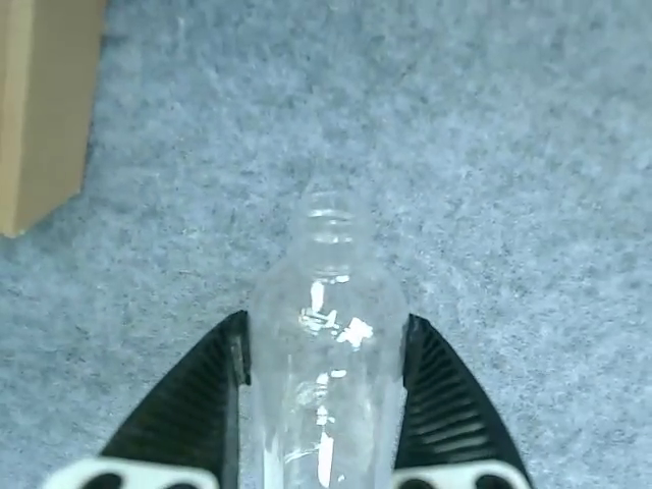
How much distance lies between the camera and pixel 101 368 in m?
0.204

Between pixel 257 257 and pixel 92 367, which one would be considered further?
pixel 92 367

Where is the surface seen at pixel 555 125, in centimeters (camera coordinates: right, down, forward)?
(7.3, -4.0, 15.4)

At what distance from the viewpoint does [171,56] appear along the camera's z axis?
0.490 feet

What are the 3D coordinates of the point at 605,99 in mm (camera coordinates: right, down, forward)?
(87, -47, 150)

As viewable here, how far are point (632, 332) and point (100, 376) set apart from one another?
22.7 cm

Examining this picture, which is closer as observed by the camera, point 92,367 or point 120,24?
point 120,24

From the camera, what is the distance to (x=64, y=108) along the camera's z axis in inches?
5.34

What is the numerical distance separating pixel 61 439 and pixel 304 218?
0.170 meters

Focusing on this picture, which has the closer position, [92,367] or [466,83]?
[466,83]

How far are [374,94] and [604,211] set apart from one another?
0.093 metres

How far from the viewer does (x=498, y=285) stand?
0.179 meters

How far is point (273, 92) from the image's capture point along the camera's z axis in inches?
6.00

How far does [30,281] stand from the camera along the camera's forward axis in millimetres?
186

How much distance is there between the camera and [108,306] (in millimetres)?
188

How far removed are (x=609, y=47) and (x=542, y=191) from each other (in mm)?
49

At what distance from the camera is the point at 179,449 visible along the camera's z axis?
0.266 ft
